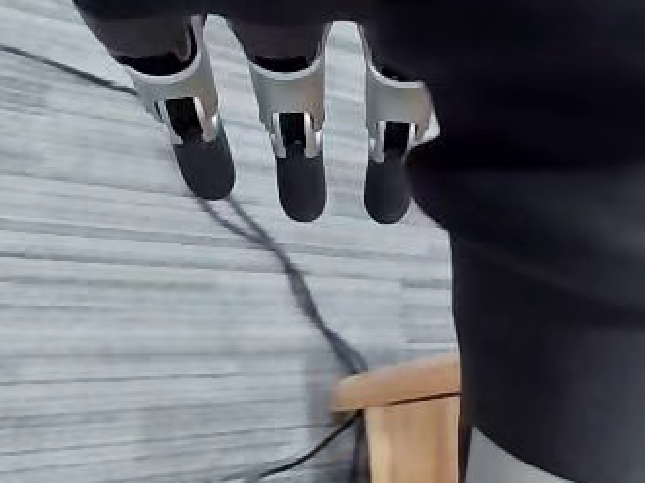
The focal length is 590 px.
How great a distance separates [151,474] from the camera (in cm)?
54.0

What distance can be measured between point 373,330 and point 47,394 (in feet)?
1.058

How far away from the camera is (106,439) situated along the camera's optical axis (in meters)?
0.535

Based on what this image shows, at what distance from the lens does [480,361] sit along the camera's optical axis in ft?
0.212

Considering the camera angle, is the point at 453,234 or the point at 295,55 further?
the point at 295,55

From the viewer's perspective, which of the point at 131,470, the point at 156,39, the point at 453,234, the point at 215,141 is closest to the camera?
the point at 453,234

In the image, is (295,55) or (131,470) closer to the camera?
(295,55)

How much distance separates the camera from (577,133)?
5.1 centimetres

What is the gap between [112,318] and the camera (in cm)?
56.9

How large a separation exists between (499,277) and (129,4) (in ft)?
0.225

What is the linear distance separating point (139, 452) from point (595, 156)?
1.843 feet

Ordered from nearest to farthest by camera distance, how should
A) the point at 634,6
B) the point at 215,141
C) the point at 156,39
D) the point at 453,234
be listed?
the point at 634,6
the point at 453,234
the point at 156,39
the point at 215,141

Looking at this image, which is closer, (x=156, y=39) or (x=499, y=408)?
(x=499, y=408)

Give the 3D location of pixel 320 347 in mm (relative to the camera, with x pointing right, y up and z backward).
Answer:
(-2, -117, -641)

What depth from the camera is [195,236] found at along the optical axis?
623 mm

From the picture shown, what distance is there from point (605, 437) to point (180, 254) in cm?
58.1

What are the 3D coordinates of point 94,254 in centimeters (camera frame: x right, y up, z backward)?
(-20.6, -1.4, -58.0)

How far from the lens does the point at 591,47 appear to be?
0.047 m

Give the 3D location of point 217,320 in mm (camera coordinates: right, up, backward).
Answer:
(-104, -81, -606)

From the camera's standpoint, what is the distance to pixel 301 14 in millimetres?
88

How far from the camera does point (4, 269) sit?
54.8 centimetres

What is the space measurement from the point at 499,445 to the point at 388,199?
0.119 meters

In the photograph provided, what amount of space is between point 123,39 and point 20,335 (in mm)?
488
